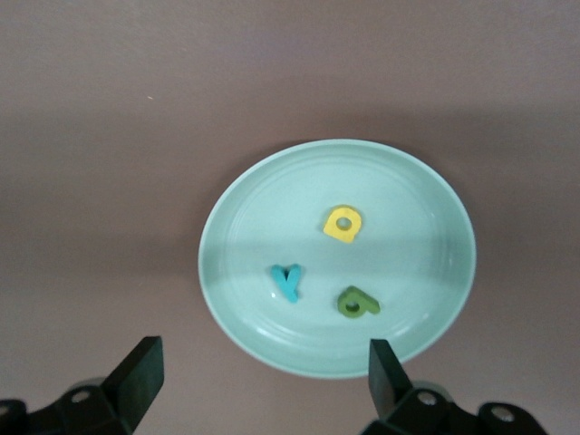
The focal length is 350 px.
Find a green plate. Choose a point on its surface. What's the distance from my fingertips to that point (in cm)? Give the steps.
Where the fingertips would meet: pixel (269, 346), depth ≈ 16.4 cm
Green plate: pixel (411, 227), depth ≈ 25.8 cm
Forward = object depth − fingertip depth = 25.8 − 16.4 = 9.4 cm
Right of the fingertips ≈ 9.9 cm
Down from the fingertips ≈ -5.3 cm
Total distance = √(forward² + right² + down²) = √(9.4² + 9.9² + (-5.3)²) = 14.6 cm
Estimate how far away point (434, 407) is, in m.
0.10
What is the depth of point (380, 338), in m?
0.29
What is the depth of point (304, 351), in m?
0.30
